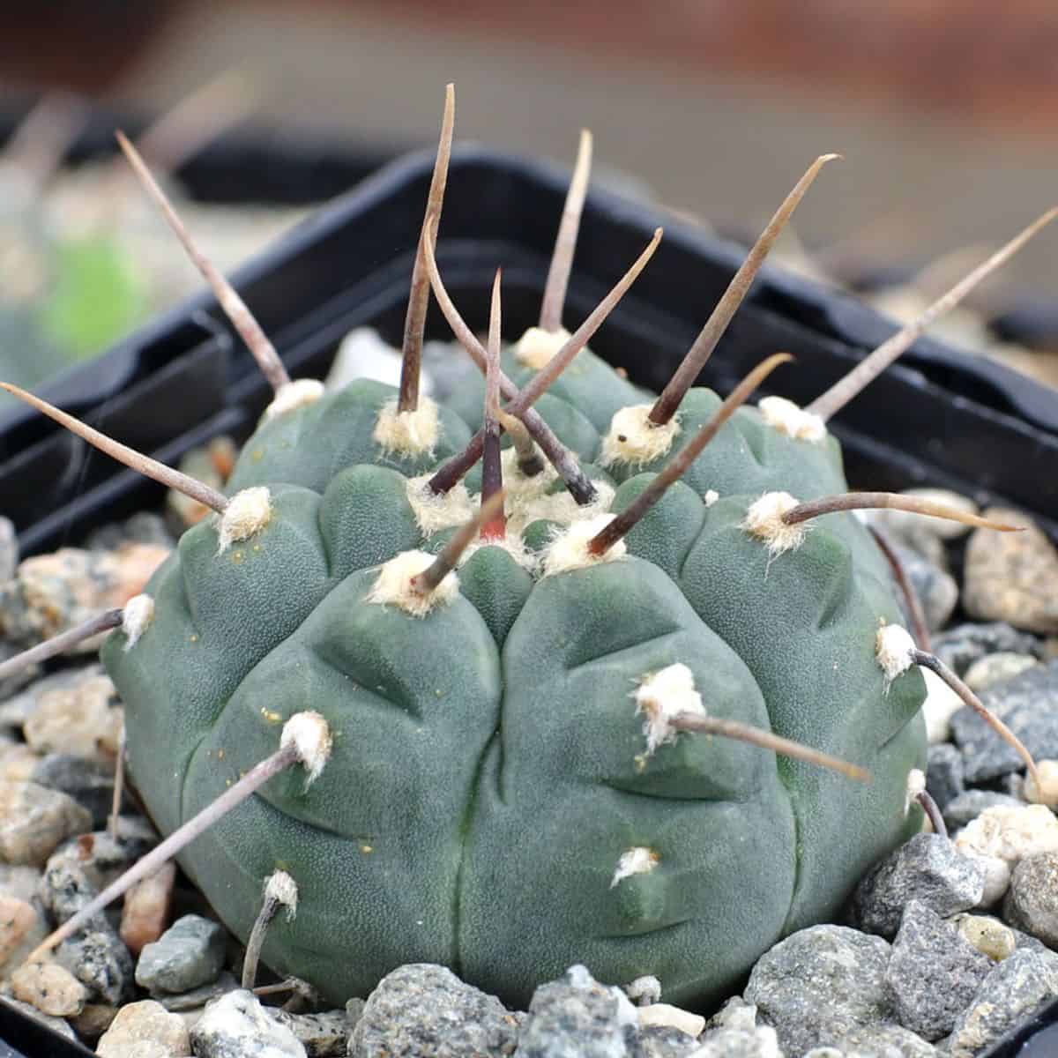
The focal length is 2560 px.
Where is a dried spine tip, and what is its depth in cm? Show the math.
Location: (419, 264)
Opposite edges: (403, 411), (450, 86)
Apparent size = √((450 - 403)² + (411 - 86)²) = 328 px
Real size ≈ 2.2 cm
Distance = focal length · real size / apparent size = 2560 · 2.2 / 328 = 17.2 cm
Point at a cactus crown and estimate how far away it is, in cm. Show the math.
Location: (527, 663)
Opposite edges: (112, 671), (927, 656)
Apparent size = √((927 - 112)² + (671 - 656)²) = 815 px
Real size ≈ 5.3 cm
Distance = focal length · real size / apparent size = 2560 · 5.3 / 815 = 16.6 cm
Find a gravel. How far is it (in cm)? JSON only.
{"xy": [917, 882], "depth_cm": 17.6}
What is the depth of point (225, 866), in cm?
17.3
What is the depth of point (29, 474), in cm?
23.2
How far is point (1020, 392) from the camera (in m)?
0.23
